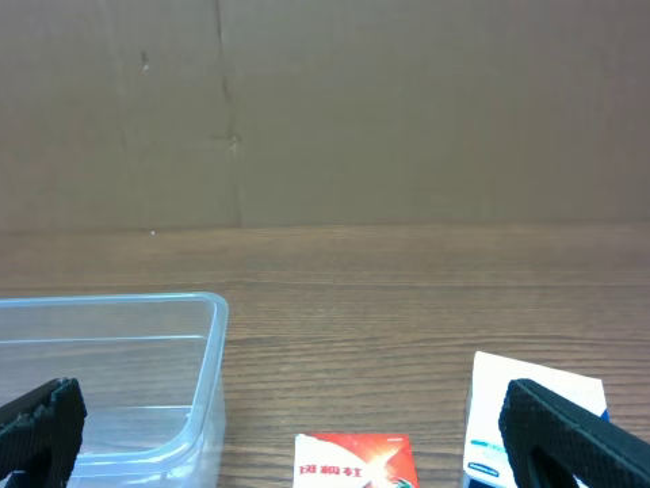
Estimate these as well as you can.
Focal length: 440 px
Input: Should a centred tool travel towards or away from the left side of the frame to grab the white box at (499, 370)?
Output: away from
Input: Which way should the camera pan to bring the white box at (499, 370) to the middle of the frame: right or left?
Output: right
